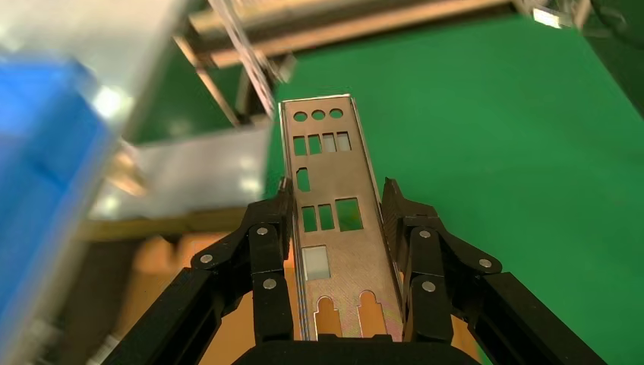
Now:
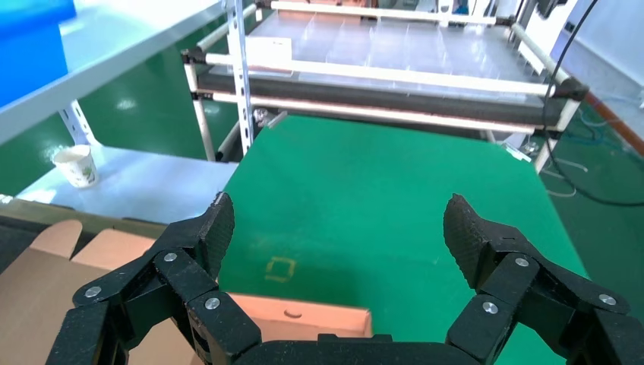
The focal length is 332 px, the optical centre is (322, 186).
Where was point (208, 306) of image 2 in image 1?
on the gripper
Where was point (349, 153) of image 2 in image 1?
[373, 82]
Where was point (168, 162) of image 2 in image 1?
[202, 145]
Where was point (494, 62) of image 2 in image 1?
out of view
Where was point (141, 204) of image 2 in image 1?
[196, 193]
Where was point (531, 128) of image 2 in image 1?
out of view
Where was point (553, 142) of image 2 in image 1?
out of view
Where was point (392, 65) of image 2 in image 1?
out of view
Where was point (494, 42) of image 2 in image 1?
out of view
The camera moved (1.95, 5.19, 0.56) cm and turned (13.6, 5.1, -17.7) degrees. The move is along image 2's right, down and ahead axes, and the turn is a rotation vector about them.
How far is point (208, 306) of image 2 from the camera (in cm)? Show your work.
In image 1: it moves with the camera, so can't triangulate
Depth ≈ 8.8 cm
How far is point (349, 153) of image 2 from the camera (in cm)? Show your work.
In image 1: (373, 82)
Lens distortion: small
With the camera's turn undone = (373, 82) rotated by (-13.6, -5.1, 17.7) degrees = (358, 178)
Disparity in y = 178 − 153 = 25 px
Pixels from centre = 178 − 186 = -8 px
Depth = (focal length × move down − pixels from centre × move ahead) ÷ disparity = (332 × 5.19 − (-8) × 0.56) ÷ 25 = (1723.08 − (-4.48)) ÷ 25 = 1727.56 ÷ 25 = 69.1 cm
